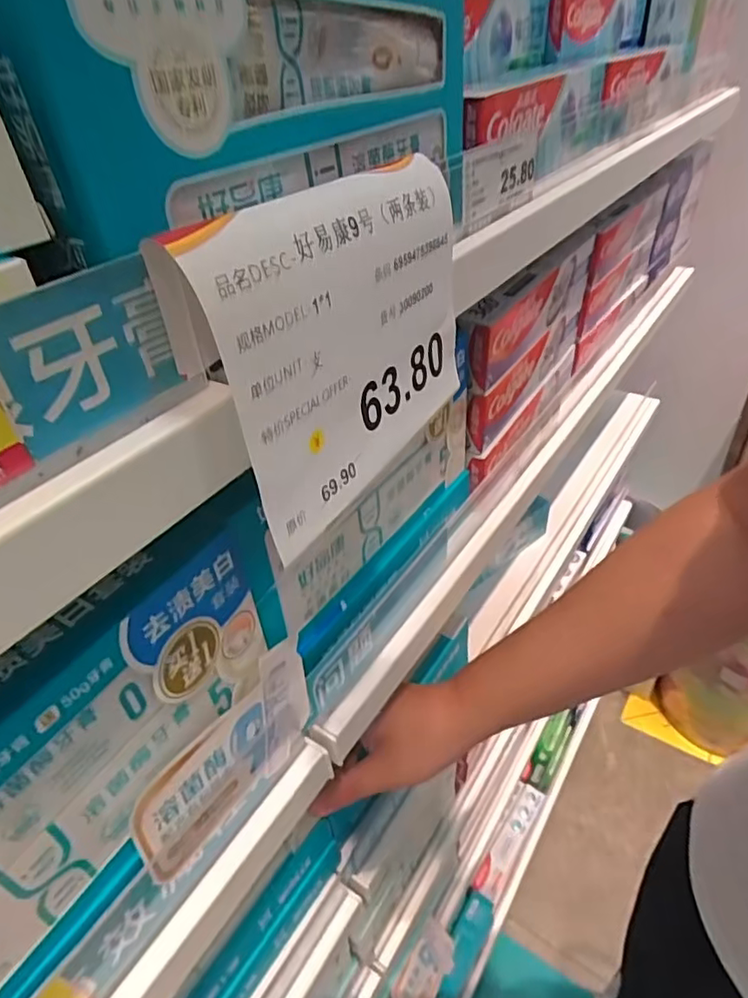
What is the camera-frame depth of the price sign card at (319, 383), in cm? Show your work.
Edge pixels: (181, 230), (289, 567)
True size parallel to the image plane ~ 13.6 cm
Apparent size = sqrt((289 - 181)**2 + (567 - 230)**2) = 354 px
Focal length ~ 590 px
Depth = focal length * true size / apparent size = 590 * 13.6 / 354 = 22.7 cm
